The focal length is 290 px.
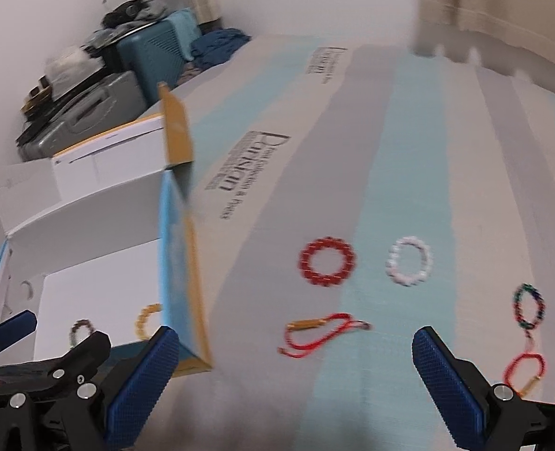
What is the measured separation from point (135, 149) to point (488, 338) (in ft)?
2.30

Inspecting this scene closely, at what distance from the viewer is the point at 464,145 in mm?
530

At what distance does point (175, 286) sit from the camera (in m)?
0.27

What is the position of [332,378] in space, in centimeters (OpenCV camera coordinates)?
(5.8, 16.4, 27.8)

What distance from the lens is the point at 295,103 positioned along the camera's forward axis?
0.71 meters

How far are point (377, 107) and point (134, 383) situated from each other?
0.74m

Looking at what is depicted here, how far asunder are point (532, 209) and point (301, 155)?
0.47 meters

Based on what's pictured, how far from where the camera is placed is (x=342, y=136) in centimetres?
58.0

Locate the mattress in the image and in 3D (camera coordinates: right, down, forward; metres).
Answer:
(456, 156), at (0.365, -0.151, 0.505)

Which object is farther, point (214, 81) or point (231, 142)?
point (214, 81)

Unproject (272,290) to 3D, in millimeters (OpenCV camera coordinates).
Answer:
(-7, 81, 359)

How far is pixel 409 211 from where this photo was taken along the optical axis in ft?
1.38

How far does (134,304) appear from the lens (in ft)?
1.19

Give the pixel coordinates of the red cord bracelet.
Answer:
(320, 332)

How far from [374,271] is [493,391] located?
309 millimetres

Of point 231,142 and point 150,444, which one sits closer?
point 150,444

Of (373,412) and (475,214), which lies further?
(475,214)

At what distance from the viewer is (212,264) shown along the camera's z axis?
397mm

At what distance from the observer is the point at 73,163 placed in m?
0.53
